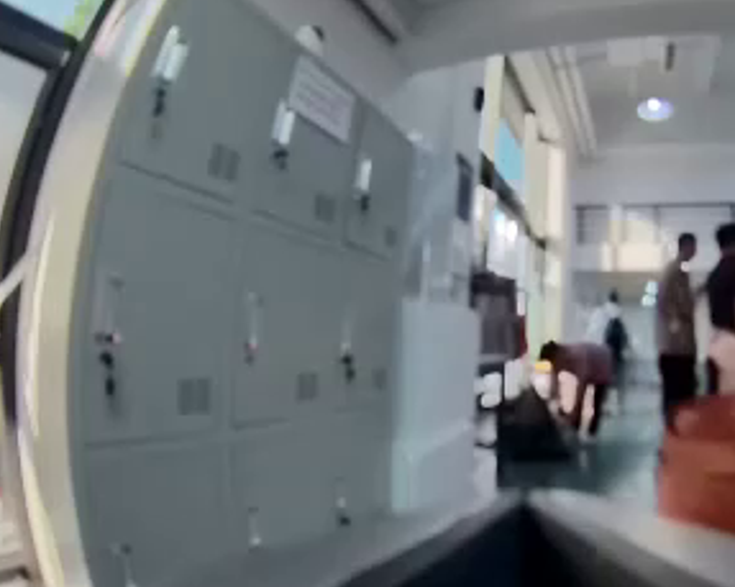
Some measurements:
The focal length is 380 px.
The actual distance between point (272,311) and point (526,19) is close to 1.72 m.
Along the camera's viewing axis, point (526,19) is 1.51 m out.
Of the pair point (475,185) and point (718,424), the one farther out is point (475,185).
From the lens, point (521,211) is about 4.70 m away.
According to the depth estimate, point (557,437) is 2.52 m from the camera.
